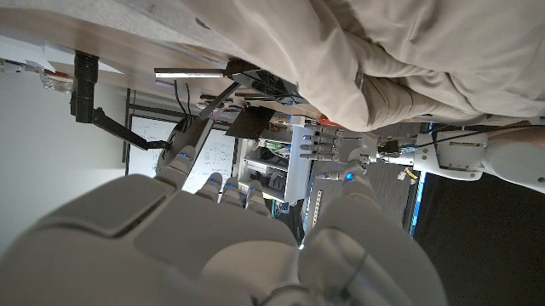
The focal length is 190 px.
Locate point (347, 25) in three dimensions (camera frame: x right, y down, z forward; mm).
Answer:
(70, -108, 168)

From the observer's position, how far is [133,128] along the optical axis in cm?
179.4

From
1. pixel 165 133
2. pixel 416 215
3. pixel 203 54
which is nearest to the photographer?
pixel 203 54

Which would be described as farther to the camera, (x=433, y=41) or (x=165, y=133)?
(x=165, y=133)

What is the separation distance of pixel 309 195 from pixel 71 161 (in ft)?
8.006

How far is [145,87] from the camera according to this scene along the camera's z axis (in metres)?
0.981

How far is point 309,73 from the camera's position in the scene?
5.62 inches

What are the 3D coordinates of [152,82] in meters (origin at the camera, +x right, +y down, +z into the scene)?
(-0.492, -0.298, 0.803)

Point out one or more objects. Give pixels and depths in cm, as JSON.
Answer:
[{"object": "coat", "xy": [400, 51], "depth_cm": 17.0}]

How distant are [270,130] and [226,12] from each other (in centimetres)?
233.6

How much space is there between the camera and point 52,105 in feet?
5.399

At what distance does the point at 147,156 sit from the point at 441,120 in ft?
7.365

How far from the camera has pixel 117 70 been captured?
688mm

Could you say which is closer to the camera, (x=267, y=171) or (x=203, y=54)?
(x=203, y=54)

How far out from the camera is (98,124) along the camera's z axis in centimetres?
72.2

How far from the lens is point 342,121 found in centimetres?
20.9

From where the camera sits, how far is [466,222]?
4.760ft

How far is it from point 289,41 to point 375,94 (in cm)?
14.9
